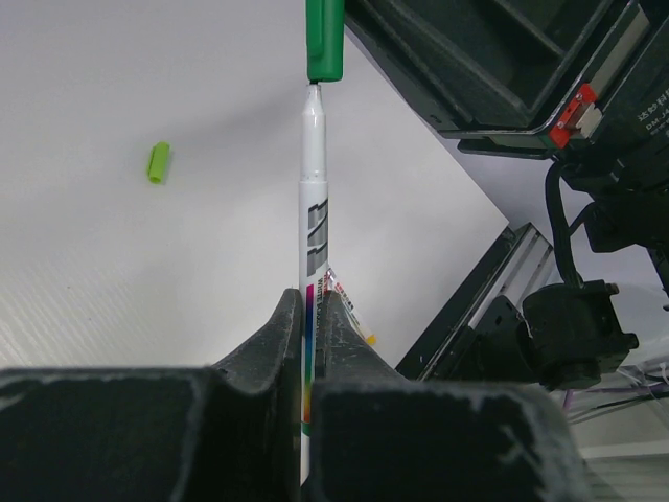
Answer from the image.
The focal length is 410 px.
* **distance from camera to the spot at (x=32, y=64):** 0.354 m
* **the spot at (x=644, y=31) camera depth:** 0.124 m
* **distance camera to the spot at (x=369, y=115):** 0.570 m
* **sensor-to-spot at (x=74, y=449) distance:** 0.031 m
